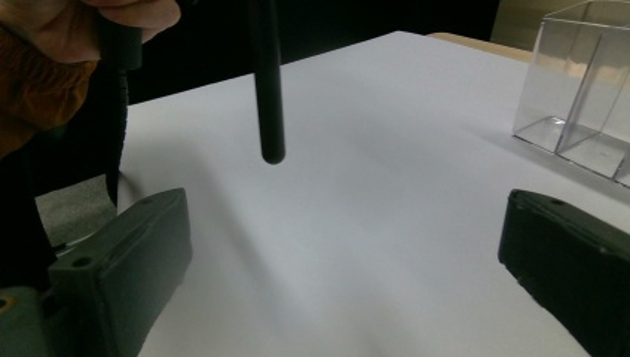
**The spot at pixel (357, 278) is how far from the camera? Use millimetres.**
Its depth is about 195 mm.

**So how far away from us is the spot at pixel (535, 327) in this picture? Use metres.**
Close to 0.159 m.

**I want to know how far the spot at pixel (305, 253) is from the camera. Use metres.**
0.216 m from the camera.

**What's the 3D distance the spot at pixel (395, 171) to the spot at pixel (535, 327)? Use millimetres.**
The distance is about 144 mm.

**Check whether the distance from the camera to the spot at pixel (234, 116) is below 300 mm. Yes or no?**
no

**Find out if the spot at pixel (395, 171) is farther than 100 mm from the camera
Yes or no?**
yes

